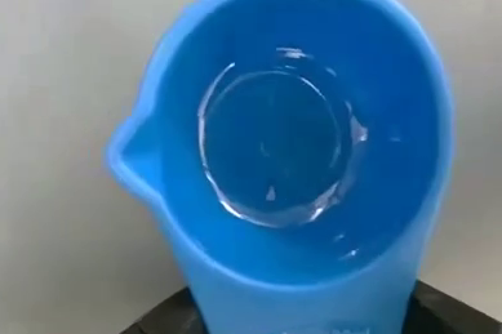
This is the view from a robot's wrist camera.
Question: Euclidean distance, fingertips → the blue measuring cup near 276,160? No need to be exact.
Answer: 0.04 m

